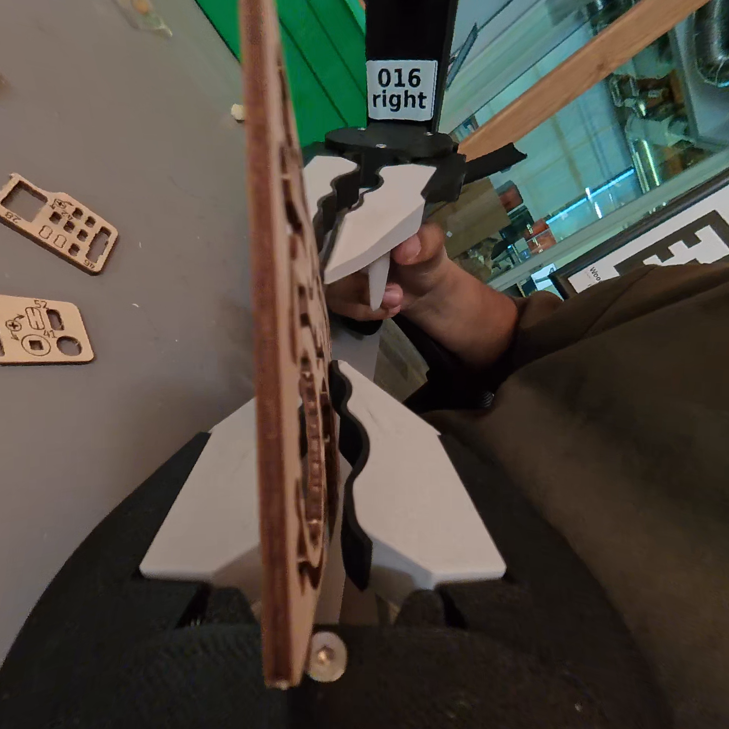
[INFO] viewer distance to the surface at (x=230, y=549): 2.5 in
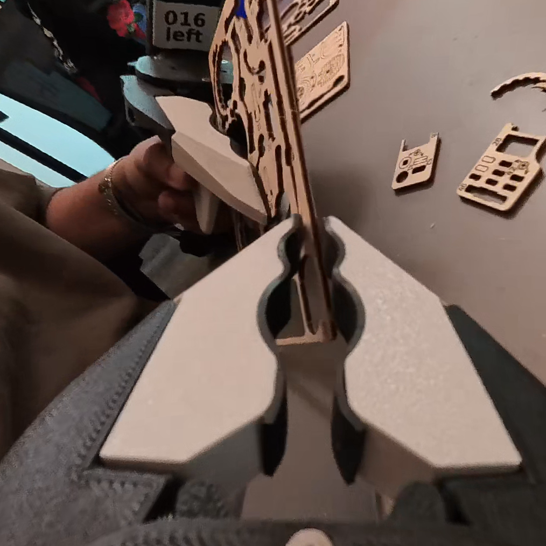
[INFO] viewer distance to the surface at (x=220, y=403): 2.9 in
